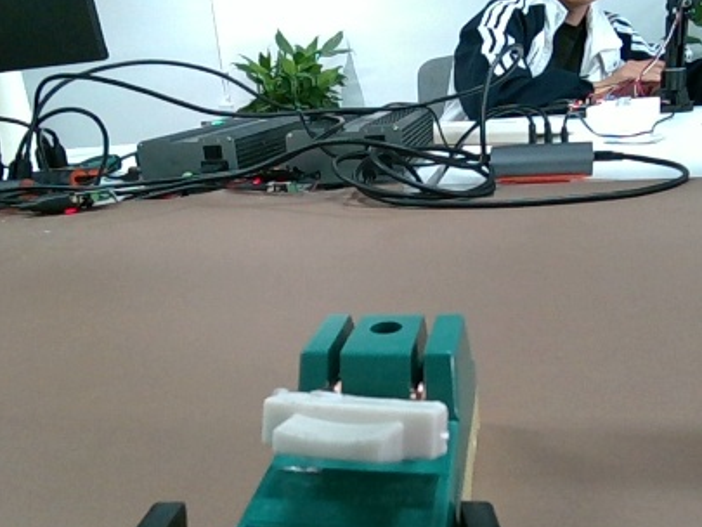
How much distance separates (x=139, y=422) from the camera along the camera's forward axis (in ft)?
0.819

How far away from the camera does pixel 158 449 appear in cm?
22.9

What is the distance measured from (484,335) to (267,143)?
1.830 feet

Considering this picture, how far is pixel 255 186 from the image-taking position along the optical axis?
0.671 metres

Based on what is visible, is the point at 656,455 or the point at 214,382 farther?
the point at 214,382

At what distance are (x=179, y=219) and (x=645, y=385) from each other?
0.453m

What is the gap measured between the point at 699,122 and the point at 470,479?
940 mm

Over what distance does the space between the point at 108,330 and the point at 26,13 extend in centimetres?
62.9

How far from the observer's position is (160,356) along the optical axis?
1.013 feet

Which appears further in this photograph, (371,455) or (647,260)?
(647,260)

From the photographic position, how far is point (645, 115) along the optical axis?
93.4 centimetres

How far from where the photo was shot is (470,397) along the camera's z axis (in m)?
0.187

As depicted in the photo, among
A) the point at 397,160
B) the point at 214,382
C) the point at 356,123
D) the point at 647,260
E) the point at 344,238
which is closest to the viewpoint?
the point at 214,382

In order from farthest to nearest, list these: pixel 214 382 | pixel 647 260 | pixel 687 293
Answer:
pixel 647 260
pixel 687 293
pixel 214 382

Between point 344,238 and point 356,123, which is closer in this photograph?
point 344,238

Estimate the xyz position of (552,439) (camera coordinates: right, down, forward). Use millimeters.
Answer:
(64, 56, 209)

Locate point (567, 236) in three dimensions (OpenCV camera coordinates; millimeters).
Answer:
(138, -17, 425)

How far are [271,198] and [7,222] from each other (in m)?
0.265

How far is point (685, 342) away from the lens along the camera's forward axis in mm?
265

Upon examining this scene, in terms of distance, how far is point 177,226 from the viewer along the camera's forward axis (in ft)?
1.892

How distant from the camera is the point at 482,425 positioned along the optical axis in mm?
222

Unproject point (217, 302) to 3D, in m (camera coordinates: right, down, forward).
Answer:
(-0.073, 0.022, 0.375)
